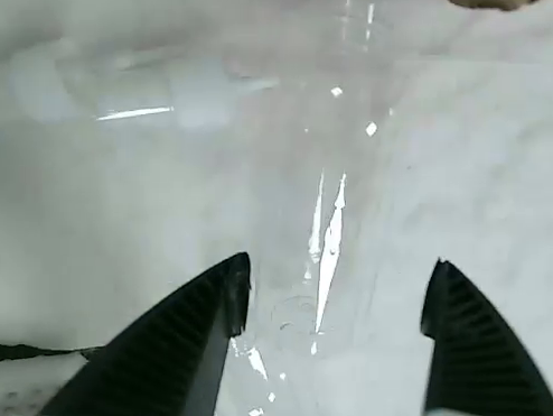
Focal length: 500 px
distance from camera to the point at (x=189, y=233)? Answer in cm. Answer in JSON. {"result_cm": 19.4}
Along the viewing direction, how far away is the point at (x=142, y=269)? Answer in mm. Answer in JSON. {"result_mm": 201}
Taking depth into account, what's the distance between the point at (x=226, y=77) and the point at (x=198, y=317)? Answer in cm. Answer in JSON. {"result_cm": 9.0}
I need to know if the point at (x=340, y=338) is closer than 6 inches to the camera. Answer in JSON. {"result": false}
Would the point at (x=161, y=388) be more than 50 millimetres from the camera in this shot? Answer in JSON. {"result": true}
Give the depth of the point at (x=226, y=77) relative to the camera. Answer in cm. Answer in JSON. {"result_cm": 17.1}
